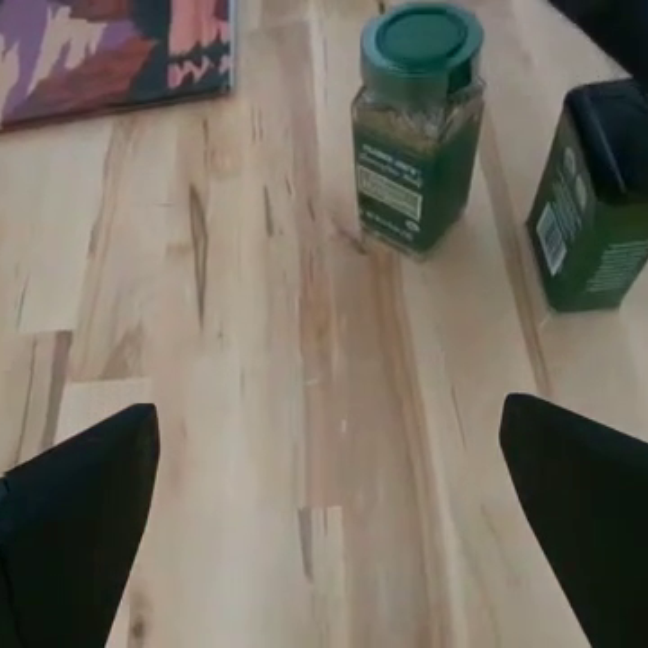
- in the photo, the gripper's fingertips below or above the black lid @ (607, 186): below
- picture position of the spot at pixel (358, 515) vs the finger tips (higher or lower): lower
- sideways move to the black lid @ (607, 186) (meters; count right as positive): 0.105
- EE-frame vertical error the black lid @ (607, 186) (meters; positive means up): 0.033
